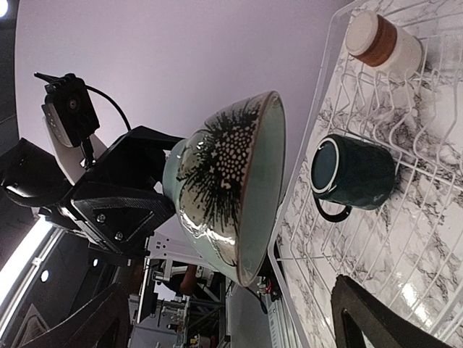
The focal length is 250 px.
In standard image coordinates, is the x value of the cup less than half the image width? no
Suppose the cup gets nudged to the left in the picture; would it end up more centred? yes
